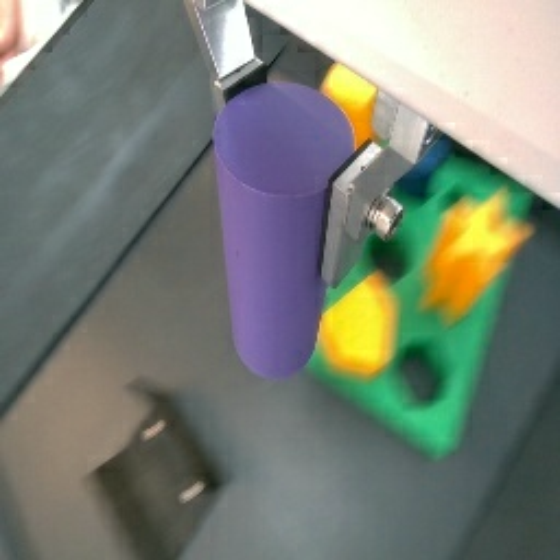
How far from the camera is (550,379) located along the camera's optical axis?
14.22 inches

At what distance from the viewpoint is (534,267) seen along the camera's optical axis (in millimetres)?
395

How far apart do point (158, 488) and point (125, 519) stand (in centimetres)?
4.0

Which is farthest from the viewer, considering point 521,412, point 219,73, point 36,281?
point 36,281

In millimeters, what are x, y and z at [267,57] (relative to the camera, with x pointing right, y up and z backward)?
(-9, 271, -552)

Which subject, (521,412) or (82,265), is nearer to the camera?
(521,412)

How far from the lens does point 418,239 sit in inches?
14.91

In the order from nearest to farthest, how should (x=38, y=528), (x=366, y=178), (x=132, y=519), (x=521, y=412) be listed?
(x=366, y=178) < (x=521, y=412) < (x=132, y=519) < (x=38, y=528)

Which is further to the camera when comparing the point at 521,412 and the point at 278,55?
the point at 278,55

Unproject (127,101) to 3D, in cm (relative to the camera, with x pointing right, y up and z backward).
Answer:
(-20.8, 19.1, -48.4)

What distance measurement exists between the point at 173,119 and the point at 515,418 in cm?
52.2

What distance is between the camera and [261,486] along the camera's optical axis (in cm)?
38.8

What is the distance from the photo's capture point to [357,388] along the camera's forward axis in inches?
13.74

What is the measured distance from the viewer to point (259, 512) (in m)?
0.381

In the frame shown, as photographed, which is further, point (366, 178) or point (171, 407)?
point (171, 407)

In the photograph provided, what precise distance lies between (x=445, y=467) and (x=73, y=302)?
19.86 inches

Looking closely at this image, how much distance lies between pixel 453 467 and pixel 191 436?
0.962 ft

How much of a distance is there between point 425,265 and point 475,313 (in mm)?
61

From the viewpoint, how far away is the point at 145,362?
45.7 centimetres

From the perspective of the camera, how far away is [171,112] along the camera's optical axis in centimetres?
50.8

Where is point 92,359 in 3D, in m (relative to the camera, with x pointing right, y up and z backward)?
(-0.252, -0.084, -0.473)

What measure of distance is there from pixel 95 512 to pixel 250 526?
0.197 m

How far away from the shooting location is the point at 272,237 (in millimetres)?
125
